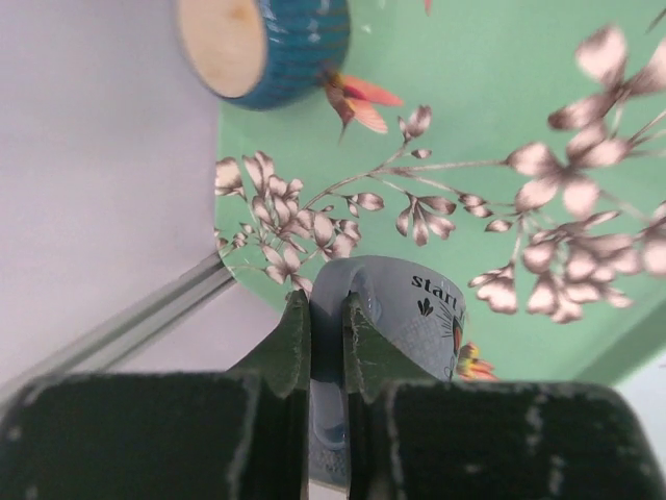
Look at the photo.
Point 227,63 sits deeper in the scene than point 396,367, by 122 mm.
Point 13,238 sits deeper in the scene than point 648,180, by 68 mm.
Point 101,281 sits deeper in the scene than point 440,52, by 126 mm.
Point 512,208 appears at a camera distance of 223 mm.
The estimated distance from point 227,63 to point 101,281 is 222 mm.
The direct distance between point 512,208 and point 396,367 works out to 171 mm.
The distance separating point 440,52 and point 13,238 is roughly 275 mm.
